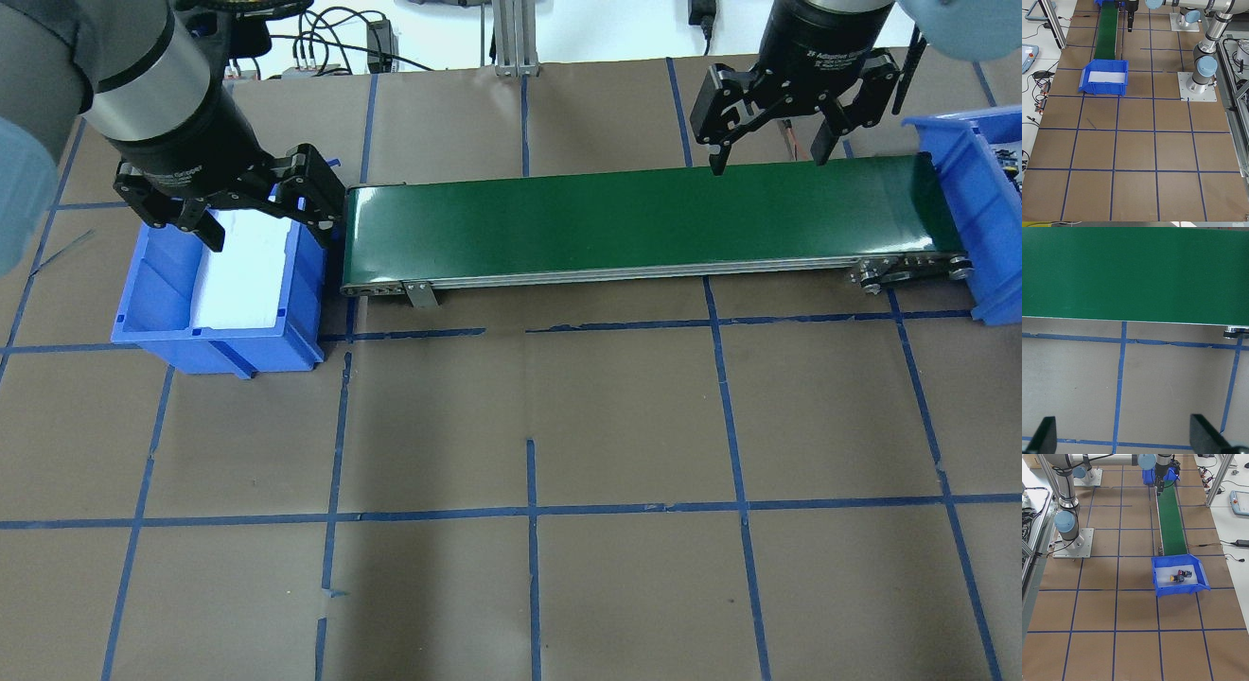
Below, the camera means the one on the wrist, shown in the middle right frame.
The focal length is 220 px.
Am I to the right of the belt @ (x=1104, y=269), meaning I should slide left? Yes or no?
yes
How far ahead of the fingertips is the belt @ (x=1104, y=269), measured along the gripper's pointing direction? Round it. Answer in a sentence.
The gripper's remaining advance to be level with the belt @ (x=1104, y=269) is 0.21 metres.
